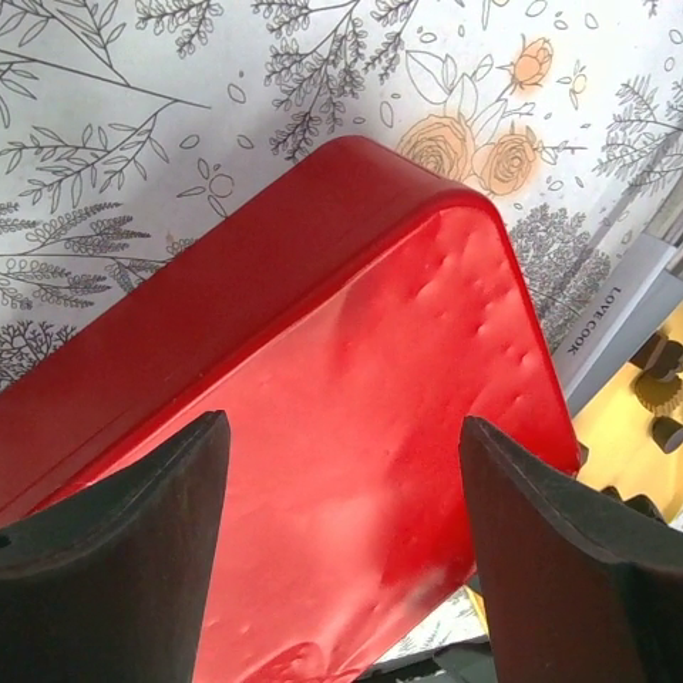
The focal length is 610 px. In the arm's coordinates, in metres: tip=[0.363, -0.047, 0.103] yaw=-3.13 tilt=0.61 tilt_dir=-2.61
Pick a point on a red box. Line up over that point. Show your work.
Red box: pixel (333, 323)
Going straight down, the gripper lands at: (294, 366)
Offset right in the image ≈ 0.012 m
Offset up in the image ≈ 0.011 m
Image right, in the arm's axes = (cos(yaw), sin(yaw)) = (cos(-3.13), sin(-3.13)) = (-1.000, -0.012)
Image up, in the arm's axes = (-sin(yaw), cos(yaw)) = (0.012, -1.000)
Move = offset right × image right + offset up × image up = 0.012 × (-1.000, -0.012) + 0.011 × (0.012, -1.000) = (-0.012, -0.011) m
Goal = tip + move = (0.363, -0.047) + (-0.012, -0.011) = (0.351, -0.058) m
Distance to move = √((-0.012)² + (-0.011)²) = 0.016 m
Already lined up (within 0.02 m)? 0.016 < 0.02, so yes
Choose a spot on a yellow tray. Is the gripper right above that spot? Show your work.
Yellow tray: pixel (626, 466)
Going straight down, the gripper lands at: (294, 366)
Offset right in the image ≈ 0.304 m
Offset up in the image ≈ -0.241 m
Image right, in the arm's axes = (cos(yaw), sin(yaw)) = (cos(-3.13), sin(-3.13)) = (-1.000, -0.012)
Image up, in the arm's axes = (-sin(yaw), cos(yaw)) = (0.012, -1.000)
Move = offset right × image right + offset up × image up = 0.304 × (-1.000, -0.012) + (-0.241) × (0.012, -1.000) = (-0.307, 0.237) m
Goal = tip + move = (0.363, -0.047) + (-0.307, 0.237) = (0.056, 0.190) m
Distance to move = √((-0.307)² + 0.237²) = 0.388 m
Lined up (within 0.02 m)? 0.388 ≥ 0.02, so no
